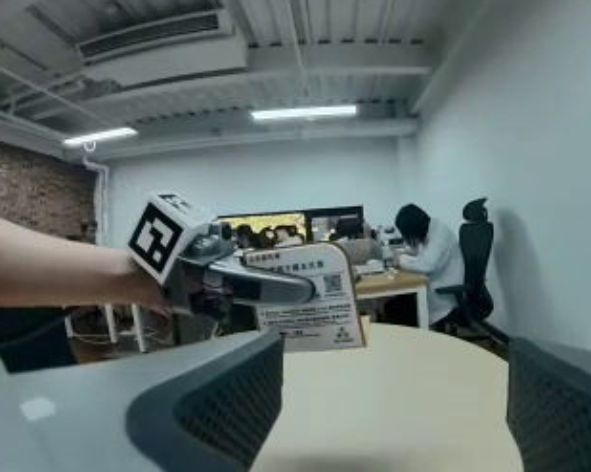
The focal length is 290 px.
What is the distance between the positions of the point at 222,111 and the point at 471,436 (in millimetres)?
4680

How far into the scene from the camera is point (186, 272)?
29.2 centimetres

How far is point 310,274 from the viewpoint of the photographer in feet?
0.981

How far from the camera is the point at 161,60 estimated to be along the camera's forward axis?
7.512 ft

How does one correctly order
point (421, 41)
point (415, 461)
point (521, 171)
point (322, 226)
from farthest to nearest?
point (322, 226)
point (421, 41)
point (521, 171)
point (415, 461)

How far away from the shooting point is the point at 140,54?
2.167 meters

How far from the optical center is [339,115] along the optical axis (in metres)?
3.802

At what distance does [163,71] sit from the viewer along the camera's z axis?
249.8 cm

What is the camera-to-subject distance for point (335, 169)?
4.348m

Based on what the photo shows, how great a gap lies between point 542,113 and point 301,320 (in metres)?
1.662

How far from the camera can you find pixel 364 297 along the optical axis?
148.1 centimetres

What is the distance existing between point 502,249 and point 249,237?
219.9 centimetres

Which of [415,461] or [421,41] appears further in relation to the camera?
[421,41]

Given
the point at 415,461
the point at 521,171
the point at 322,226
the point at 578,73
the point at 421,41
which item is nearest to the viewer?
the point at 415,461

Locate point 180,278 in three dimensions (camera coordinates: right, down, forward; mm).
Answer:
(-112, 41, 294)

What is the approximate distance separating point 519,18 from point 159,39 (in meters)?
2.556

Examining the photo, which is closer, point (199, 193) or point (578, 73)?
point (578, 73)

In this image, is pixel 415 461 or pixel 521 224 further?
pixel 521 224

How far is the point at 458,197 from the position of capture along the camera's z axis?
2.407m

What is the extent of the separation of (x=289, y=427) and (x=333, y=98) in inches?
161.31

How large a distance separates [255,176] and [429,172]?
262.4 centimetres

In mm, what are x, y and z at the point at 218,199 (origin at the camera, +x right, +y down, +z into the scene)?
(-1207, -549, 4684)

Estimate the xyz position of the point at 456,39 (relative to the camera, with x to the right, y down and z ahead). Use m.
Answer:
(1.180, -1.572, 1.718)
